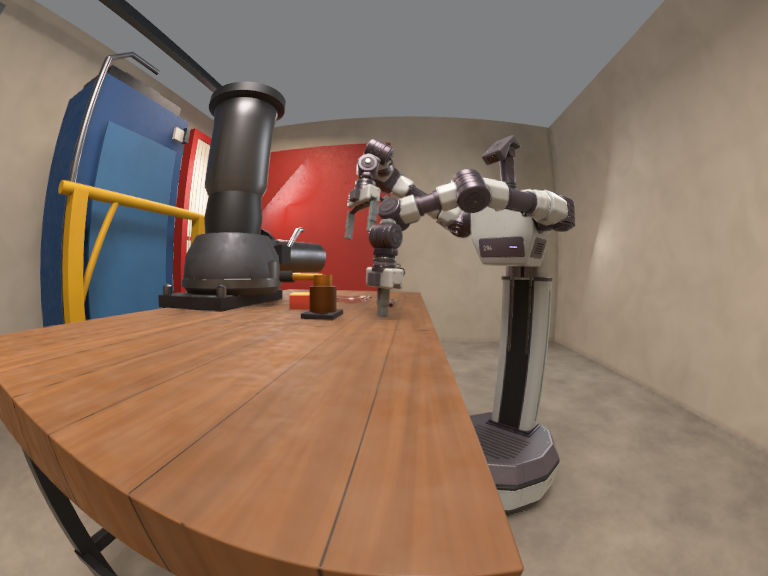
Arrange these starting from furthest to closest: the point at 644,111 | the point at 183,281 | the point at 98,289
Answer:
the point at 644,111 > the point at 98,289 > the point at 183,281

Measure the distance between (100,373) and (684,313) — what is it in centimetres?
287.4

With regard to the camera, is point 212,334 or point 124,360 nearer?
point 124,360

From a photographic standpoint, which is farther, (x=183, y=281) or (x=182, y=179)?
(x=182, y=179)

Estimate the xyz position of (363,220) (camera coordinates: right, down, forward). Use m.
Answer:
(-0.267, -0.881, 3.891)

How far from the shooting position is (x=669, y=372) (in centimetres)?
157.0

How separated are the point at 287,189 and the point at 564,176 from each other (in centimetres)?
384.9

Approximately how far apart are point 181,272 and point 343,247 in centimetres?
207.7

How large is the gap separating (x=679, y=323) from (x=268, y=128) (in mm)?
2897

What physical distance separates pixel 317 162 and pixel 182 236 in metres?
2.055

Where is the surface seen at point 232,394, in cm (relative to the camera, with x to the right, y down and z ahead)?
(-15.6, 10.9, 27.2)

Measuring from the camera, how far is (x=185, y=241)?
3.003m

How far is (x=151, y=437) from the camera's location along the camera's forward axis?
6.49 inches

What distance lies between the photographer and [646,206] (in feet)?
6.208

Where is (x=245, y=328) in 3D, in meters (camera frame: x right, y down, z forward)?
(-0.306, 0.089, 0.619)

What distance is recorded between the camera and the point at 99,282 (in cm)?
122.0

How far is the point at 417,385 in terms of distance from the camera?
1.074 feet

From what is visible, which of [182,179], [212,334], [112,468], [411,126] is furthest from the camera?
[411,126]

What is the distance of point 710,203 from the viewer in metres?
1.142

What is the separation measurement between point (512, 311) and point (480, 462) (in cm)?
108.5

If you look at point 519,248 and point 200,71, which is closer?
point 519,248

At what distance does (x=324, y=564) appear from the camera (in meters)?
0.092

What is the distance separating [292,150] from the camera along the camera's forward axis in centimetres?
393.2
